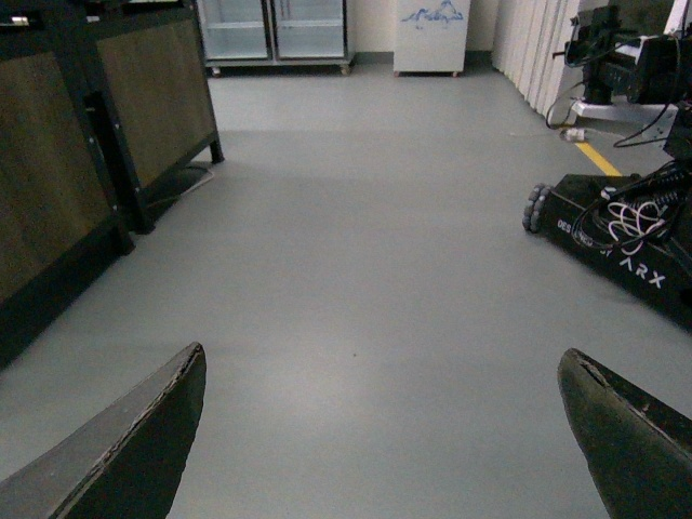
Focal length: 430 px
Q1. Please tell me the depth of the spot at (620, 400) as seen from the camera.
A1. About 3.1 in

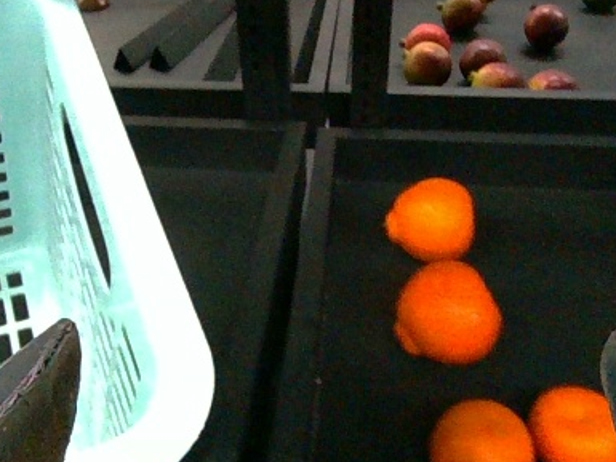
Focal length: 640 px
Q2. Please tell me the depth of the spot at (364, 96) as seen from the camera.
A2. About 31.3 in

